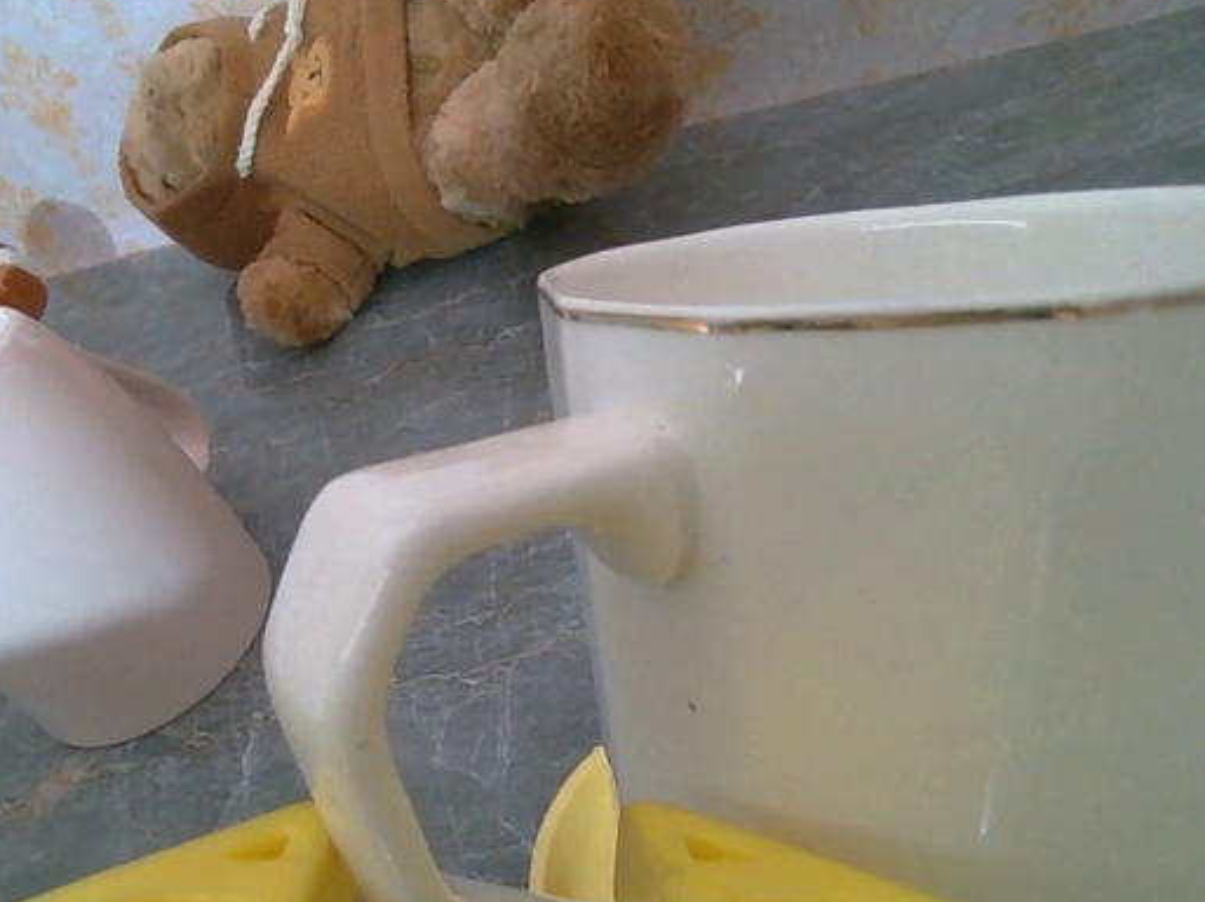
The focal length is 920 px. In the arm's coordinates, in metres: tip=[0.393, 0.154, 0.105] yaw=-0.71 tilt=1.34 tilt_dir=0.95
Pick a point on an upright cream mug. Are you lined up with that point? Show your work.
Upright cream mug: pixel (905, 581)
Going straight down, the gripper lands at: (494, 847)
Offset right in the image ~ 0.043 m
Offset up in the image ~ 0.003 m
Image right, in the arm's axes = (cos(yaw), sin(yaw)) = (cos(-0.71), sin(-0.71)) = (0.758, -0.652)
Image up, in the arm's axes = (-sin(yaw), cos(yaw)) = (0.652, 0.758)
Move = offset right * image right + offset up * image up = 0.043 * (0.758, -0.652) + 0.003 * (0.652, 0.758) = (0.035, -0.026) m
New position = tip + move = (0.393, 0.154) + (0.035, -0.026) = (0.428, 0.128) m
Distance to move = sqrt(0.035**2 + (-0.026)**2) = 0.044 m
Lined up (within 0.02 m)? 0.044 >= 0.02, so no
